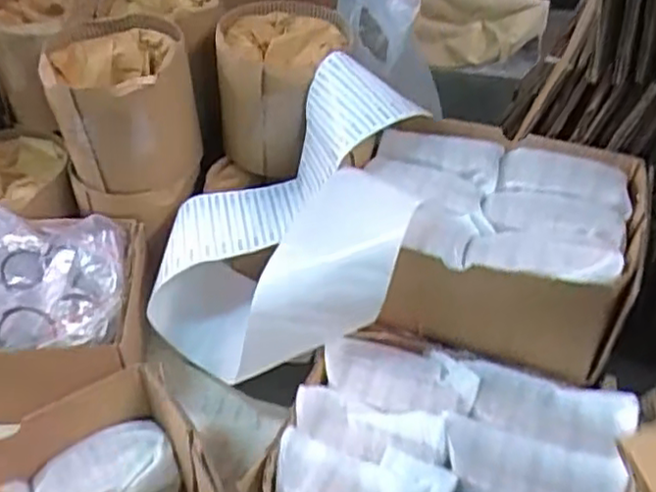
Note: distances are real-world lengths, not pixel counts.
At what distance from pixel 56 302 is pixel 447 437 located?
0.295m

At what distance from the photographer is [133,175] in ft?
1.912

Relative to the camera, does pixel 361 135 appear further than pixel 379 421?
Yes

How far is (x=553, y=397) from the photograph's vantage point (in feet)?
1.534

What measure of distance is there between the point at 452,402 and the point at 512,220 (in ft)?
0.434

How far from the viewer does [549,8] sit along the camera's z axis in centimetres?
110.8

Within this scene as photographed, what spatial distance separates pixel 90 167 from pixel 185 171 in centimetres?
8.0

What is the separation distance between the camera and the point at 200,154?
1.962ft

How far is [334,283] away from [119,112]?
9.15 inches

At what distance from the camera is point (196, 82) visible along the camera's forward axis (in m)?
0.540

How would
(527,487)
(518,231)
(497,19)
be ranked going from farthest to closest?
(497,19)
(518,231)
(527,487)

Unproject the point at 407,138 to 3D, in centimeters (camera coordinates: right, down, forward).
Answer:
(6.1, -8.3, 54.1)

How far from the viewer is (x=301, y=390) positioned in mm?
457

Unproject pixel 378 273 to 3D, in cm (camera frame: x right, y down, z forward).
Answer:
(3.2, 1.8, 44.3)

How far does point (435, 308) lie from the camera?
47.7 cm

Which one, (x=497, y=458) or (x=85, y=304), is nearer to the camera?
(x=497, y=458)

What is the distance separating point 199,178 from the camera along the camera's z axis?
0.601 metres

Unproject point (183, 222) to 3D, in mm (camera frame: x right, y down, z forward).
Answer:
(-122, -19, 582)

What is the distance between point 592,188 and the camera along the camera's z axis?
50.4 centimetres

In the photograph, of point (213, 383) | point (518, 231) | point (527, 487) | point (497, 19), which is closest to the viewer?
point (527, 487)

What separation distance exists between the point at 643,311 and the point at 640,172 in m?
0.142

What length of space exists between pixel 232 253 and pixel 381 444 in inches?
7.20

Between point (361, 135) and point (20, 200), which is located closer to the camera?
point (361, 135)
